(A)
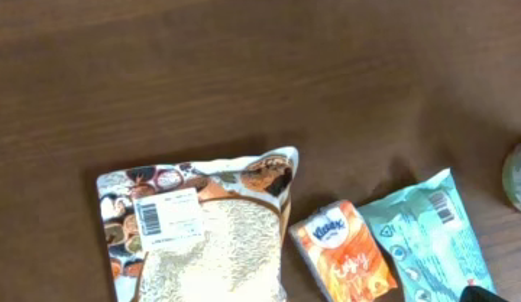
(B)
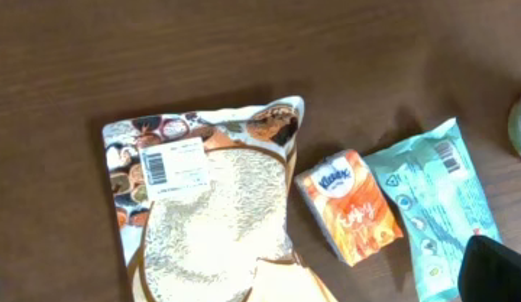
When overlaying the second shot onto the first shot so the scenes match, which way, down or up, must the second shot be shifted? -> down
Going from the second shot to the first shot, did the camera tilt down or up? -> up
